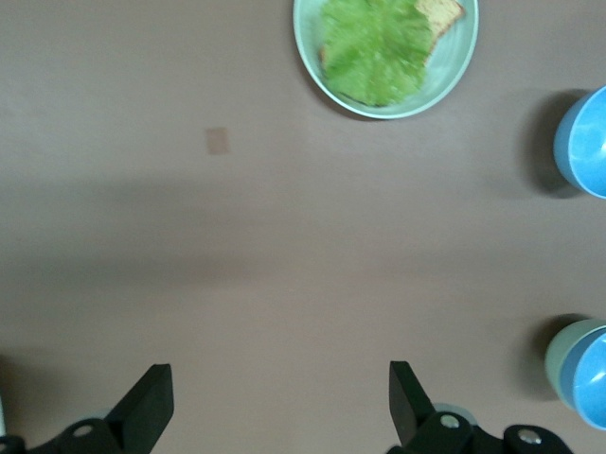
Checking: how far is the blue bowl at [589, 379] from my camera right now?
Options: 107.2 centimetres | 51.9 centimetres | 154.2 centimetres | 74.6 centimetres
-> 51.9 centimetres
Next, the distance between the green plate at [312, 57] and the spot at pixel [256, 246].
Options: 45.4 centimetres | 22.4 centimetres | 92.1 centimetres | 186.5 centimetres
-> 22.4 centimetres
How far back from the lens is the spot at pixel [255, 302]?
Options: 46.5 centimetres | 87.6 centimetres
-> 46.5 centimetres
